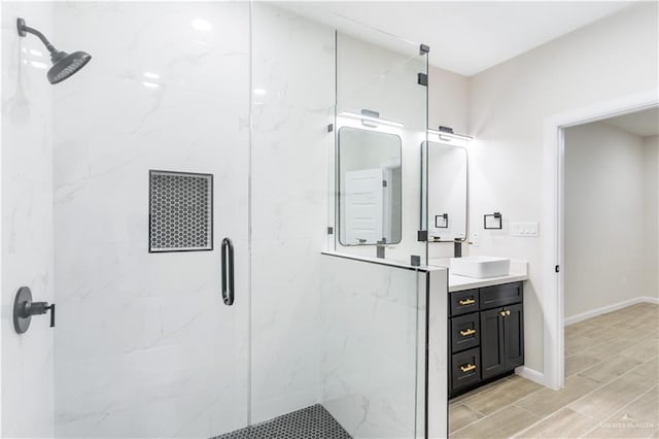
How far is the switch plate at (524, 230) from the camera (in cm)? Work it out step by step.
Edge pixels: (511, 229), (538, 229)
Real size ≈ 22.7 cm
Size in pixels = 538 - 511 = 27 px
Focal length ≈ 320 px
Depth = focal length * real size / size in pixels = 320 * 22.7 / 27 = 269.0 cm
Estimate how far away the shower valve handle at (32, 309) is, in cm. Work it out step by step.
Edge pixels: (23, 286), (23, 333)
Real size ≈ 14.7 cm
Size in pixels = 333 - 286 = 47 px
Depth = focal length * real size / size in pixels = 320 * 14.7 / 47 = 100.1 cm
